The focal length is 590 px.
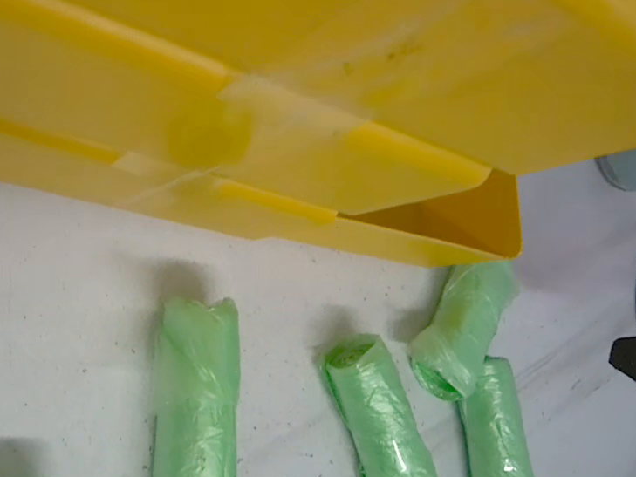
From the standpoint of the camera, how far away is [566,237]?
1.982ft

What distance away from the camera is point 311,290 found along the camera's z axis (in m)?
0.38

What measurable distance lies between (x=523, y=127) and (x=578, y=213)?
464mm

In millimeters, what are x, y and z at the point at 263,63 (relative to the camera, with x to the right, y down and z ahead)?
(-14, -41, 148)

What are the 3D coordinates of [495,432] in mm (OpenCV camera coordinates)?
(108, 119, 442)

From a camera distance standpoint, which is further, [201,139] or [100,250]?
[100,250]

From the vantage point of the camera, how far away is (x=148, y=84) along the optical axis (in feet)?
0.50

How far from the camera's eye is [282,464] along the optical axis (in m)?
0.35

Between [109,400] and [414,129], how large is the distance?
0.607 ft

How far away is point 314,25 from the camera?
0.441 feet

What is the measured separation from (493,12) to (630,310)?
0.59 m

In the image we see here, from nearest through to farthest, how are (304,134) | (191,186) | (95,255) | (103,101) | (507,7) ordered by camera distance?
(507,7) < (103,101) < (304,134) < (191,186) < (95,255)

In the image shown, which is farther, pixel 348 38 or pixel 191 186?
pixel 191 186

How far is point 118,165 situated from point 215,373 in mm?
109

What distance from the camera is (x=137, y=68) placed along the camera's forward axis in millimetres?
144

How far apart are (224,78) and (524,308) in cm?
43.6

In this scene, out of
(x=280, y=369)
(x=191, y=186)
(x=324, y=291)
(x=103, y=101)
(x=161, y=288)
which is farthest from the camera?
(x=324, y=291)

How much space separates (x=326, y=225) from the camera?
12.52 inches

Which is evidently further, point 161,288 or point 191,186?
point 161,288

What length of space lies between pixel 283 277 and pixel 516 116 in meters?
0.20

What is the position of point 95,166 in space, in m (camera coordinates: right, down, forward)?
(-0.088, -0.028, 0.223)

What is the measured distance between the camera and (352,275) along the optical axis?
407 millimetres

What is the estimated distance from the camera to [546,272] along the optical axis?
57.3cm
